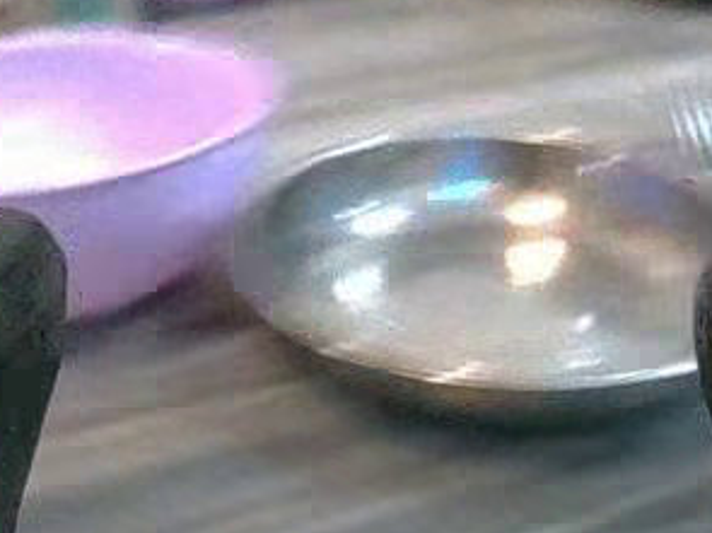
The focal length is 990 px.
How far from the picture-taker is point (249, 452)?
246 mm

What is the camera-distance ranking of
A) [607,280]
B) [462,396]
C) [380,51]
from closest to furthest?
[462,396], [607,280], [380,51]

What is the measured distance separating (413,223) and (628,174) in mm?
73

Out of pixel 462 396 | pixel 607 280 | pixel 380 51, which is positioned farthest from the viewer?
pixel 380 51

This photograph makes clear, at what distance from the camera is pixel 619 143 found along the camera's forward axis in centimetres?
42.2

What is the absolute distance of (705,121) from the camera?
1.442ft

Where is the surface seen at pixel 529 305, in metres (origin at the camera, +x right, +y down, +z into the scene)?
(0.053, 0.012, 0.302)

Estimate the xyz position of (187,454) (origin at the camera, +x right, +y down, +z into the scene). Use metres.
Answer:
(-0.042, 0.047, 0.245)

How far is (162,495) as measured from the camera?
9.15 inches

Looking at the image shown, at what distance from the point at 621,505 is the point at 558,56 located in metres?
0.36

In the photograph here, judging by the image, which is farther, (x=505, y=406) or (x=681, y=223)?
(x=681, y=223)

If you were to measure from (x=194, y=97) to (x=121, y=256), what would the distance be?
8.9 cm

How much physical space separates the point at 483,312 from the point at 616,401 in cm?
7.5

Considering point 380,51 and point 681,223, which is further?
point 380,51

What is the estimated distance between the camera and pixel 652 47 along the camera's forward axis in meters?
0.56

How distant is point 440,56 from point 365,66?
0.05 metres

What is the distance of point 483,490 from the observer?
0.772 ft

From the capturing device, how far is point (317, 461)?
24.3 cm

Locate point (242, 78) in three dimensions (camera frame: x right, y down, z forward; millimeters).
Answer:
(-37, -61, 315)

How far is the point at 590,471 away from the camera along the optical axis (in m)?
0.24

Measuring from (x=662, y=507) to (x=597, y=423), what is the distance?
0.03 metres

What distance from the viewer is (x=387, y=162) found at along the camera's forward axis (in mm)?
338

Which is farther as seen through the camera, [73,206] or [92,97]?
[92,97]
